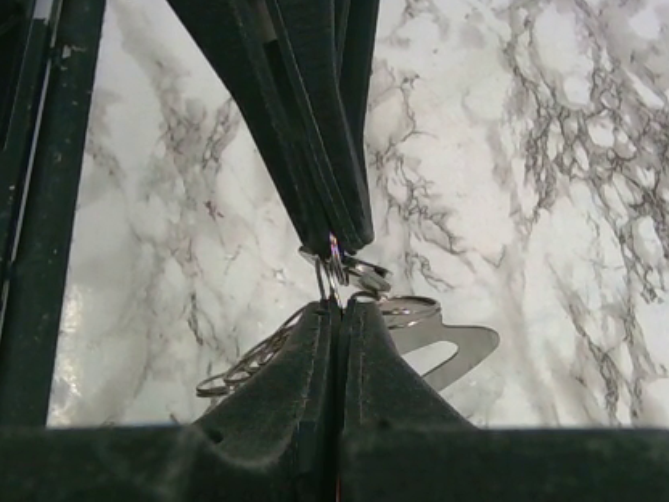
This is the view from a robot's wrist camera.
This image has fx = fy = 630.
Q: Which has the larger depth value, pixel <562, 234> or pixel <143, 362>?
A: pixel <562, 234>
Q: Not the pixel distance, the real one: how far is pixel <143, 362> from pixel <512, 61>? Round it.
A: 35cm
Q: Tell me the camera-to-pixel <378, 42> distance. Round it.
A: 47cm
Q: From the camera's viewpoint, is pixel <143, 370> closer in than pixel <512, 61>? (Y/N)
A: Y
